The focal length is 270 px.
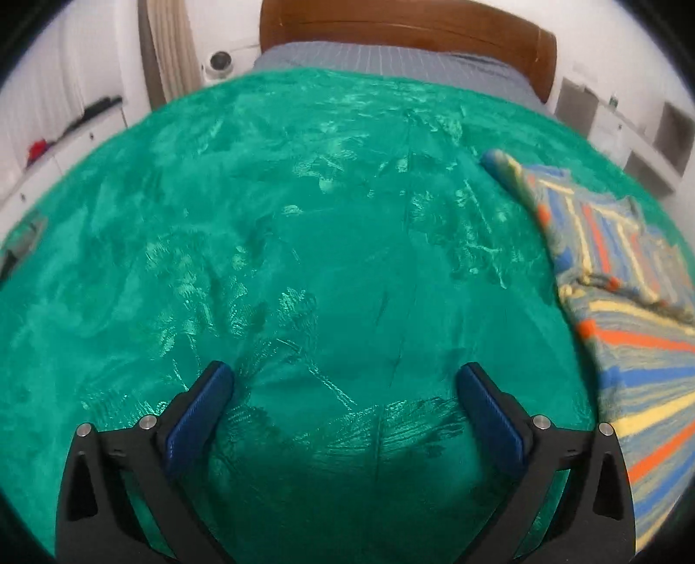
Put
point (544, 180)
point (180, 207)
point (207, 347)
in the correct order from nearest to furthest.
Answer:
point (207, 347), point (180, 207), point (544, 180)

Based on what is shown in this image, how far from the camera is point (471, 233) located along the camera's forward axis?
0.14 m

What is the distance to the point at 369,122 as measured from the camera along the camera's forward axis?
10.44 inches

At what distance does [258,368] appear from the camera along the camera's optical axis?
94 millimetres

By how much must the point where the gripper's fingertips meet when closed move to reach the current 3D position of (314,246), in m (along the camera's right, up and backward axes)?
(-0.015, 0.056, -0.001)

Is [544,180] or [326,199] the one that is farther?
[544,180]

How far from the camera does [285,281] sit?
0.387 feet

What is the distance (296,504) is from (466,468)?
59mm

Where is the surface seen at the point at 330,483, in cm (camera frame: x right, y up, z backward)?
(-0.5, -6.3, -7.1)

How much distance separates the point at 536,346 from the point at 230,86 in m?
0.89

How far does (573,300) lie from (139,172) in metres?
0.37

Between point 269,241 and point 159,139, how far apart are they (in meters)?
0.31

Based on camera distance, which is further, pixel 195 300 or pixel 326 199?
pixel 326 199

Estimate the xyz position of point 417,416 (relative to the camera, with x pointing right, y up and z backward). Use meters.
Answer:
(0.025, -0.044, -0.084)

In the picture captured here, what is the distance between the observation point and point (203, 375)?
0.267ft

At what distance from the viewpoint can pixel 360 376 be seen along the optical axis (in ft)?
0.30

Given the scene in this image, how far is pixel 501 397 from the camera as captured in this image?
0.07 metres

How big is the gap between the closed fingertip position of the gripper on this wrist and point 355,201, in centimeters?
9.2

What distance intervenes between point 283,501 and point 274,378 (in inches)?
1.80

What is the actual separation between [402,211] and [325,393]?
4.37 inches

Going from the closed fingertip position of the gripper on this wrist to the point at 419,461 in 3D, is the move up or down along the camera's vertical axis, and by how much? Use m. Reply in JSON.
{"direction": "down", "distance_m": 0.023}

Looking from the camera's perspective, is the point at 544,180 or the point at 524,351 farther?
the point at 544,180

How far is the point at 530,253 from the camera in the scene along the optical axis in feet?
0.45

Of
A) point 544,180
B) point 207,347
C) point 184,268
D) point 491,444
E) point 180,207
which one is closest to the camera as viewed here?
point 491,444

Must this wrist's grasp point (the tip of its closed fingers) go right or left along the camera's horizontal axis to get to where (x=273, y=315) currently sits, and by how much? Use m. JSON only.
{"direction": "left", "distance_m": 0.029}

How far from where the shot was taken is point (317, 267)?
0.405 feet

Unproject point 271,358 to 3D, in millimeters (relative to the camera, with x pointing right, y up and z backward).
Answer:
(-28, -26, -96)
